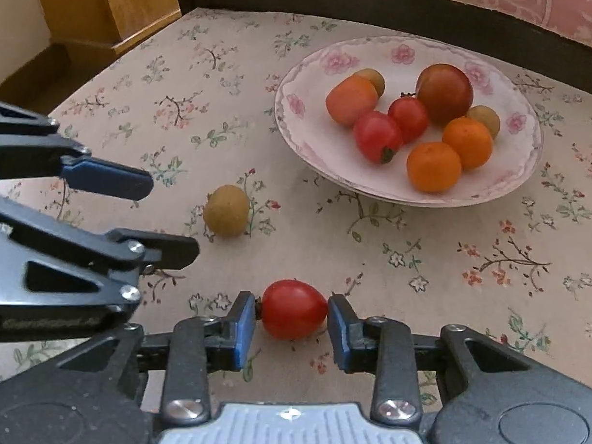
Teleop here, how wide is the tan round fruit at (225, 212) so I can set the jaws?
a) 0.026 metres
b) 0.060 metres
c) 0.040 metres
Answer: a)
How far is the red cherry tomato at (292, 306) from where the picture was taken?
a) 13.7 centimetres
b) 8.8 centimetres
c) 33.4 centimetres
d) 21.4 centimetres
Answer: a)
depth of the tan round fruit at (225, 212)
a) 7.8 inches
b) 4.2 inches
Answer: a)
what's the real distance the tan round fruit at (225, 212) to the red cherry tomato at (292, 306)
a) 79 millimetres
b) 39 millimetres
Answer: a)
